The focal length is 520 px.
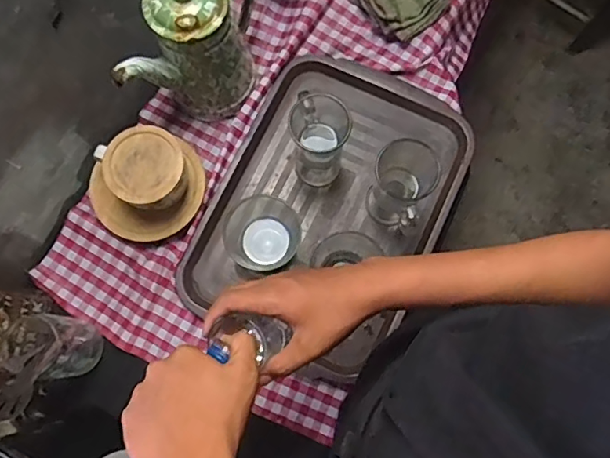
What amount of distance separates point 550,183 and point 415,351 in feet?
4.378

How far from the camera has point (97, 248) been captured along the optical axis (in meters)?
0.739

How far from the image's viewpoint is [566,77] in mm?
1658

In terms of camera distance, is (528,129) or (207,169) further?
(528,129)

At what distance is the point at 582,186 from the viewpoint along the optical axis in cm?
156.6

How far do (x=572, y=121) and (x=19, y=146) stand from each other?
5.142ft

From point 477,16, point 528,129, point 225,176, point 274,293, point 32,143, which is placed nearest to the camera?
point 274,293

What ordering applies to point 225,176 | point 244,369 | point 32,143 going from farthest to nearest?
point 225,176 > point 32,143 > point 244,369

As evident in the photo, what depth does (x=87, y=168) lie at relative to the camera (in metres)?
0.762

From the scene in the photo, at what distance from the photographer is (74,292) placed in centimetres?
73.1

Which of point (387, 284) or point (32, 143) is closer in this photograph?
point (387, 284)

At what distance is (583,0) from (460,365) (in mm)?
1622

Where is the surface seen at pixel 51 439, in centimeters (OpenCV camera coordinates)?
(-30.3, 25.1, 62.3)

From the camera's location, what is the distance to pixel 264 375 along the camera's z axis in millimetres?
445

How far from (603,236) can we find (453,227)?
44.15 inches

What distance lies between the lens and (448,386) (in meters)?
0.353

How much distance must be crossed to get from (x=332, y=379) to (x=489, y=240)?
99.2 cm

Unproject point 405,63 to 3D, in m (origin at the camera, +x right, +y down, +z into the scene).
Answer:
(0.150, -0.248, 0.778)

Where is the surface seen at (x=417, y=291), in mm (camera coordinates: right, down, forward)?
(94, 52, 435)

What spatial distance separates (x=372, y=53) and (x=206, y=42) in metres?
0.277

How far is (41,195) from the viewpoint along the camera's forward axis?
2.284ft

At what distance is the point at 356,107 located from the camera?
781 mm
